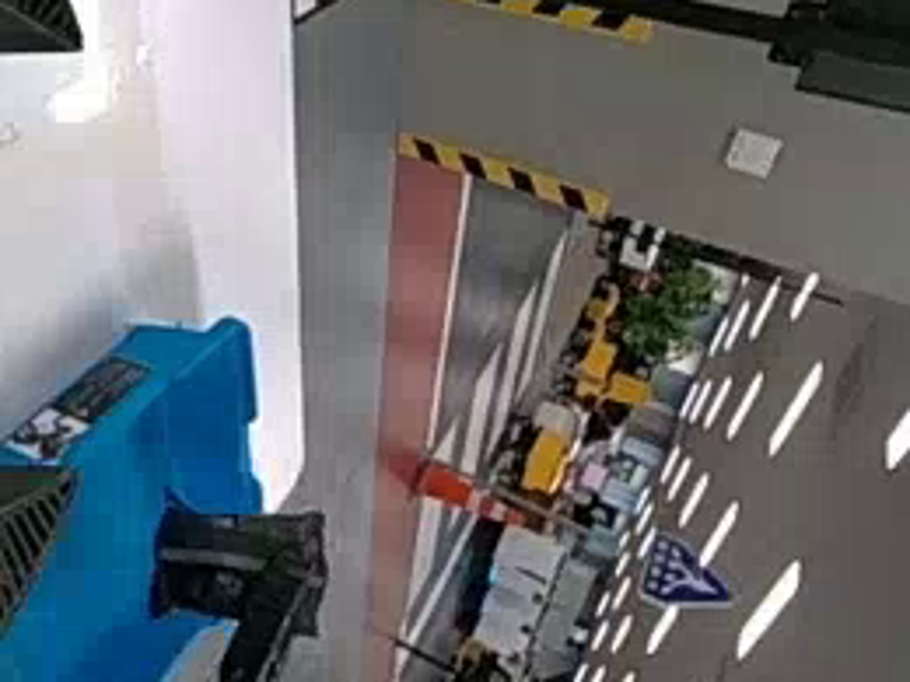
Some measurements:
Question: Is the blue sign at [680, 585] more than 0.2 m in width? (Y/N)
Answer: Y.

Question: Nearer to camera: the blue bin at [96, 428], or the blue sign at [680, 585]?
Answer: blue bin

